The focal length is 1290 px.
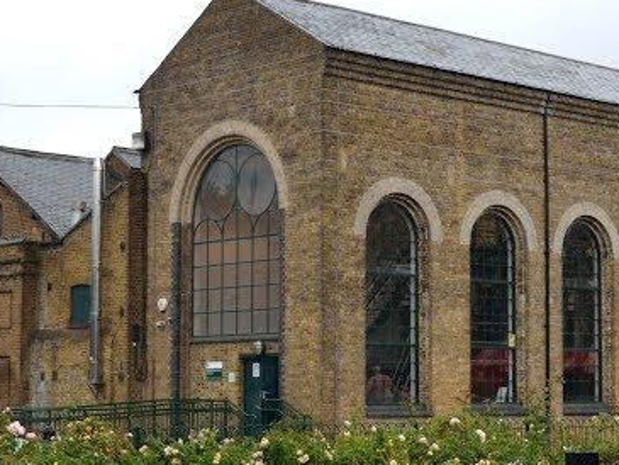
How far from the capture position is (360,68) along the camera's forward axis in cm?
2571

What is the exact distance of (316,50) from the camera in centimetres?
2528

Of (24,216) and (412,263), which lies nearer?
(412,263)

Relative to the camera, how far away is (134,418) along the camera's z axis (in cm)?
2756

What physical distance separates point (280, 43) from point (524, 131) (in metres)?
6.09

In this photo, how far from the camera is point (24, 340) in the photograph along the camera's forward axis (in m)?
33.4

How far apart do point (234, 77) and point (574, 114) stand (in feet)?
26.2

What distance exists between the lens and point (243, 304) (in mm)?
27323

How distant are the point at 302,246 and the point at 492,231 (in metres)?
5.06

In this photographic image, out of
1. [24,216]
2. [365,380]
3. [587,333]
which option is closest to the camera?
[365,380]

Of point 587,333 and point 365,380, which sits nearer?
point 365,380

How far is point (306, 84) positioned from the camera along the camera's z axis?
25.6 metres

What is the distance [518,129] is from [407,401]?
6748 millimetres

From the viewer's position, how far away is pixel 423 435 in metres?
16.1

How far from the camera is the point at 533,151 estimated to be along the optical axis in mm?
28820

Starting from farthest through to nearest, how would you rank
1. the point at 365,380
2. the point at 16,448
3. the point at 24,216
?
the point at 24,216 → the point at 365,380 → the point at 16,448

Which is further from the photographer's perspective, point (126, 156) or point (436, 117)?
point (126, 156)

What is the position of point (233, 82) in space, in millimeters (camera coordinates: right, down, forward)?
(-1606, -3163, 27429)

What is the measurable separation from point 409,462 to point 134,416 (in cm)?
1365

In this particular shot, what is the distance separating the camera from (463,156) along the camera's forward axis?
27.4m

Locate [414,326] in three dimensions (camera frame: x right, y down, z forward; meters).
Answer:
(2.17, 1.94, 26.56)

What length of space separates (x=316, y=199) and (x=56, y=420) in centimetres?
667

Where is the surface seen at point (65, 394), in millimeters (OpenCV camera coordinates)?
(-5936, 3941, 31628)
